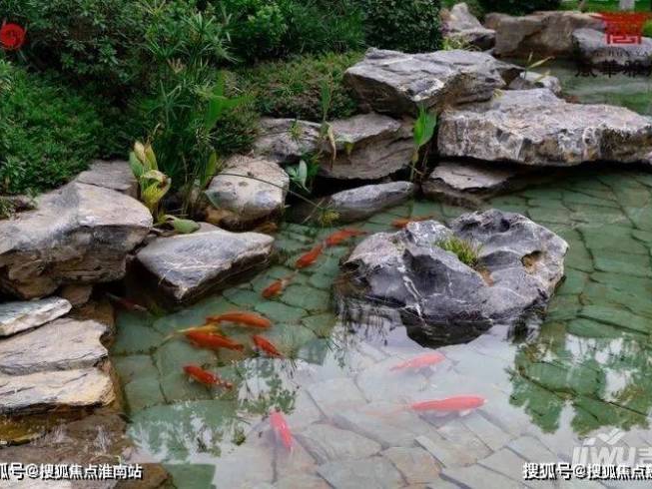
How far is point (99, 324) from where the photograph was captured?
455 cm

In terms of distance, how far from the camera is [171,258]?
16.9 ft

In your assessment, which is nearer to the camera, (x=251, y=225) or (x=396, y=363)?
(x=396, y=363)

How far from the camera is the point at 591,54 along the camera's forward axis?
1341cm

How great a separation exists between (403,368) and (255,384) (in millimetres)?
884

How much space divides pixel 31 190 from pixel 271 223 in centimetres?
201

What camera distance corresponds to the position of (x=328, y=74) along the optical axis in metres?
7.69

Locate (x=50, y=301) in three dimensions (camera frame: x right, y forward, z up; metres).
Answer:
(-1.73, 4.60, -0.36)

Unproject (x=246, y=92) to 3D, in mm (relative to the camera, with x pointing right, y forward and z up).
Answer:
(-773, 7073, 1474)

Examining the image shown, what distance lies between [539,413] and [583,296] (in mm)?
1551

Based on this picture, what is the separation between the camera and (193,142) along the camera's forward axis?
227 inches

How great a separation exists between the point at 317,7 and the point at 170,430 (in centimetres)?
649

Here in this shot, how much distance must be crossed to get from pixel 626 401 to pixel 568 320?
3.08 ft

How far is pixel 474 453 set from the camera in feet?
11.9

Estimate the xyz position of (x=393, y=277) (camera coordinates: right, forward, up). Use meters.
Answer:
(0.48, 5.17, -0.24)

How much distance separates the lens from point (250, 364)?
4.45 metres

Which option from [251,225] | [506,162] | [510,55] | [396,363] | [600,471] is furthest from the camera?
[510,55]

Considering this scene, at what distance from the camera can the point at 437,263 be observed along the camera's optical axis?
16.5ft

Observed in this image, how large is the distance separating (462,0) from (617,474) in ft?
45.0

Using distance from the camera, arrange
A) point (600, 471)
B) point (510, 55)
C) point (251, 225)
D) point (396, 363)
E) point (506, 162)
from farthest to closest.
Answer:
1. point (510, 55)
2. point (506, 162)
3. point (251, 225)
4. point (396, 363)
5. point (600, 471)

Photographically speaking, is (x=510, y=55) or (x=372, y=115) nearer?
(x=372, y=115)

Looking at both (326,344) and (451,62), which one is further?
(451,62)

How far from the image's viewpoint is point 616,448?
3.66 m
